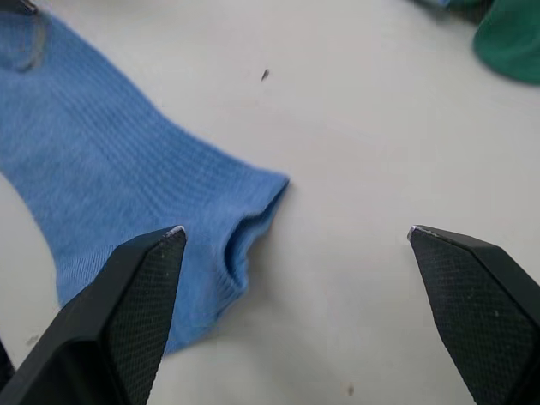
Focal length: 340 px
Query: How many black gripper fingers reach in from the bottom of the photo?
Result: Two.
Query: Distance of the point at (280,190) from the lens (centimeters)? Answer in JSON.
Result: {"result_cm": 13.7}
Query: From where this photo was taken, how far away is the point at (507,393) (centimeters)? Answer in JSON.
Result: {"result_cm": 6.2}
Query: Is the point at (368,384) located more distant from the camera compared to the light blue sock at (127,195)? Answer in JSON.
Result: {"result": false}
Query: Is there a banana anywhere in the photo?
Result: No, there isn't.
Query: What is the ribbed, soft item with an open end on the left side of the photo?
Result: It looks like a blue knitted sock.
